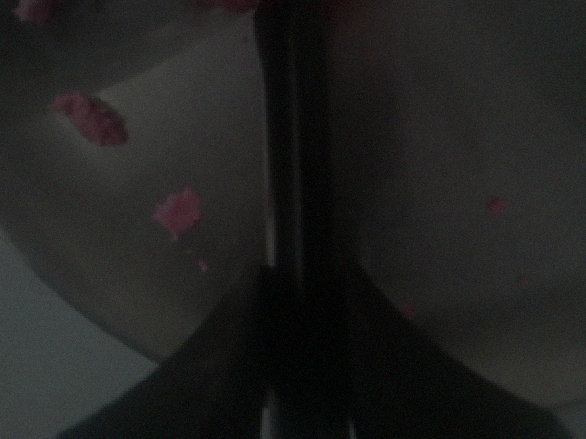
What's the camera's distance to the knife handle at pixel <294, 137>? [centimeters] It's roughly 11.4 cm from the lens.
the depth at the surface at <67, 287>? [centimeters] The camera is 13.5 cm from the surface at <67, 287>.
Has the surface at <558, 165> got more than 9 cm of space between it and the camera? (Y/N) Y.
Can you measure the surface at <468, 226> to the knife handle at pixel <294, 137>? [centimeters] Best guess: 5.3 cm.
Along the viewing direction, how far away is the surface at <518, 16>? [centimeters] The surface at <518, 16> sits about 11.2 cm away.
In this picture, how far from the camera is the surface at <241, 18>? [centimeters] It's 12.1 cm away.
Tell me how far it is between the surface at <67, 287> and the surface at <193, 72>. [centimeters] About 7.4 cm.
